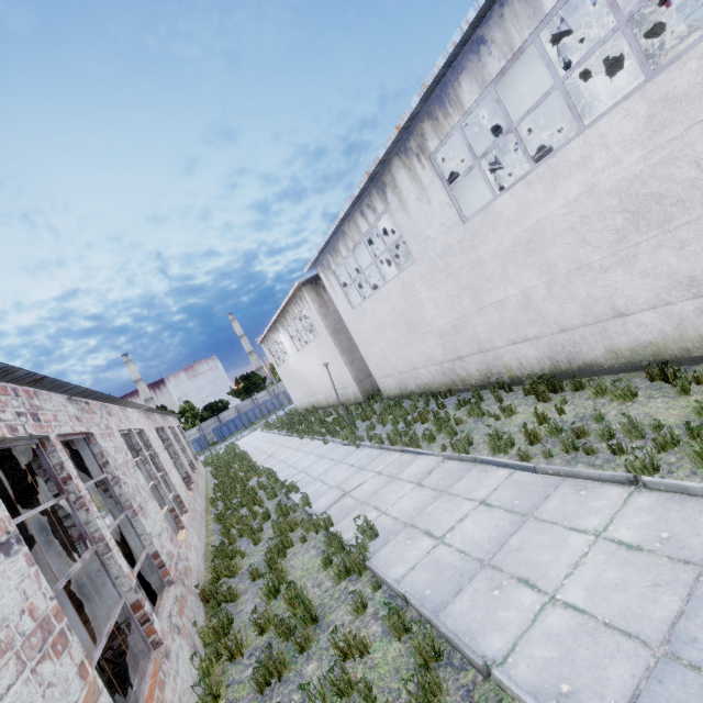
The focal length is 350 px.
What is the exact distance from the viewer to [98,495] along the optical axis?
45.2 metres

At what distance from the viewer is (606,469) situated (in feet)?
17.3

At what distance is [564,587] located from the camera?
3.86 m

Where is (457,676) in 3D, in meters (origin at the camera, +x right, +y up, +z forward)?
(1.07, -3.27, 3.54)

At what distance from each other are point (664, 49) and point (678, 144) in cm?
1528

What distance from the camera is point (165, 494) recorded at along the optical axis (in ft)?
32.2

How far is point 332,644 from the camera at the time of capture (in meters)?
4.35

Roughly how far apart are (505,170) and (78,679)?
25.5m

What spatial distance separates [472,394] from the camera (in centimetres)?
1099

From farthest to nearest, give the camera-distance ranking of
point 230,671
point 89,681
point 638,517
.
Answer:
1. point 230,671
2. point 638,517
3. point 89,681

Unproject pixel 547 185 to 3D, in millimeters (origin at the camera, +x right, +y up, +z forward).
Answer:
(4171, 3540, 7477)

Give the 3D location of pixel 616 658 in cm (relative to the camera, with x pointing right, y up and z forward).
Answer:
(228, -263, 302)

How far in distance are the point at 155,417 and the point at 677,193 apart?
18461mm

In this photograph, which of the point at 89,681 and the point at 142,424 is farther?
the point at 142,424

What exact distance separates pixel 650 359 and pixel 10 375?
33.4 ft

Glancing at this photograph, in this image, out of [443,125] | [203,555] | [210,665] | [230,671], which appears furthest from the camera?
[203,555]

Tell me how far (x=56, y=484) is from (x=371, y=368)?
14313mm

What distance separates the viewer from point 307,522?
27.5 ft

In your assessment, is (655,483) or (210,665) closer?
(655,483)

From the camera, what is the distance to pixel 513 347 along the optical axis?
10094 mm

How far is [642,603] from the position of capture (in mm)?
3318

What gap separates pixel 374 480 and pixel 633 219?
8.00 meters

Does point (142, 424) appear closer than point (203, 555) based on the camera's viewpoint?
No
